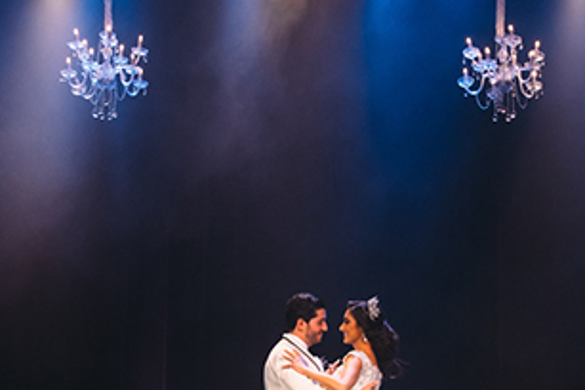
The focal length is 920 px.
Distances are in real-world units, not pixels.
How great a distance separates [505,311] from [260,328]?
2.01 metres

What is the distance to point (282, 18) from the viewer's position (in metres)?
8.05

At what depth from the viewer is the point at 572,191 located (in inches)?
301

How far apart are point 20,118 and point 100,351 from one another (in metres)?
2.13

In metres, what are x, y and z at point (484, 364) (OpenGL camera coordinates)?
(1.56, -1.37, -7.33)

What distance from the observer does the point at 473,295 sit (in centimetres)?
744

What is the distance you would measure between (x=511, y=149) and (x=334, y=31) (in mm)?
1801

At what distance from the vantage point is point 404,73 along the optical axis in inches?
312

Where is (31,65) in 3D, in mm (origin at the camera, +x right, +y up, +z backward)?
(-2236, 1096, -8213)

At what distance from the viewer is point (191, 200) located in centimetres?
779

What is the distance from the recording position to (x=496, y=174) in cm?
769

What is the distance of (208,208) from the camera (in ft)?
25.5

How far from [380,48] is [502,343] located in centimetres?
269

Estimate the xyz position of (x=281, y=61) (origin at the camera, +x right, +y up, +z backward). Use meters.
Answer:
(-0.09, 1.11, -7.98)

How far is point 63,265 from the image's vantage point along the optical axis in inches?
306

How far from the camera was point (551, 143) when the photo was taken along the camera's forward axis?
774 centimetres

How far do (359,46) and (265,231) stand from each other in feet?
5.79

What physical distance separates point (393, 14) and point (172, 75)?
76.8 inches
